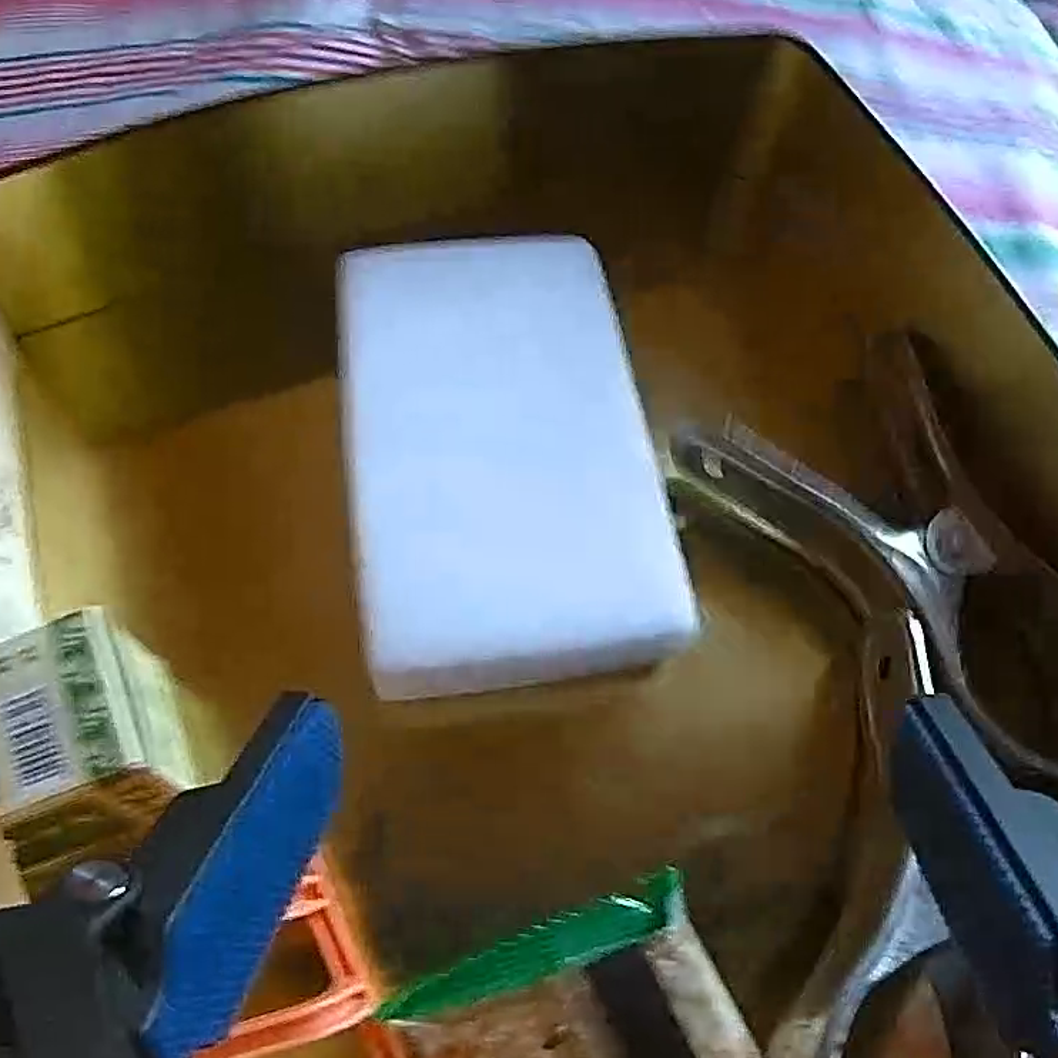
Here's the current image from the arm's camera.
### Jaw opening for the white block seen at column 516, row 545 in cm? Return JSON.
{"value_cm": 5.9}

